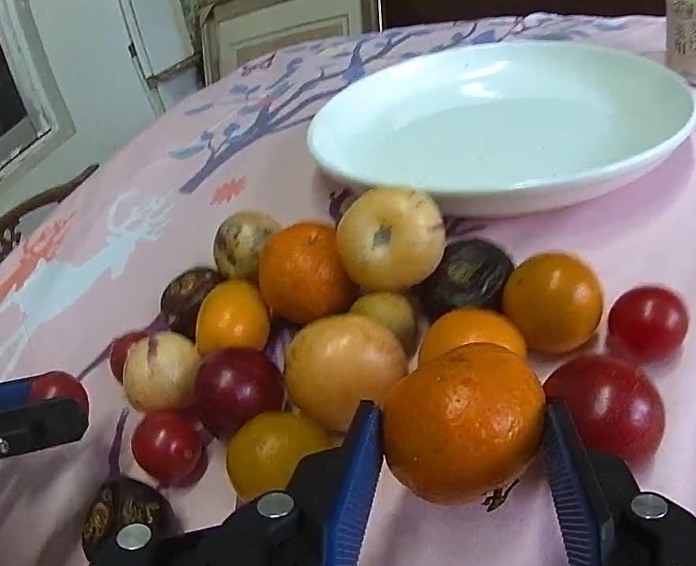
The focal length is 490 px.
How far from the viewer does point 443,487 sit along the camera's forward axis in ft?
0.35

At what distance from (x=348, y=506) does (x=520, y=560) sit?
0.241 feet

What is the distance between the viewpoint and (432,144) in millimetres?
319

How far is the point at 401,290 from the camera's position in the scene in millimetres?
195

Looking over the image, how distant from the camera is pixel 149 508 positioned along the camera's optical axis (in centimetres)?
15.7

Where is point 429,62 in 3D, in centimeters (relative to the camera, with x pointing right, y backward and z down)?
(6.3, -38.7, -19.1)

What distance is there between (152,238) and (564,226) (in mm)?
294

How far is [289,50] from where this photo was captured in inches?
27.15

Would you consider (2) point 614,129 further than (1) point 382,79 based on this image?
No

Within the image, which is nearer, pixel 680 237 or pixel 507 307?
pixel 507 307

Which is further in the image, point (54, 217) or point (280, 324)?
point (54, 217)

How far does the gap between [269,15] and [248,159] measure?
112.0 centimetres

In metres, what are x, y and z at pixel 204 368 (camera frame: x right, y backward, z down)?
(-0.056, -0.181, 0.032)

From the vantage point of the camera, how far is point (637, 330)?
0.484 ft

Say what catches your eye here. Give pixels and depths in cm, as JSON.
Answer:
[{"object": "white plate", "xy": [502, 131], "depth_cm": 31.2}]

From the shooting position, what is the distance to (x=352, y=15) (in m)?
1.16

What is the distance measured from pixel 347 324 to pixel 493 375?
0.219 ft

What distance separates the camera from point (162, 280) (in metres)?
0.31
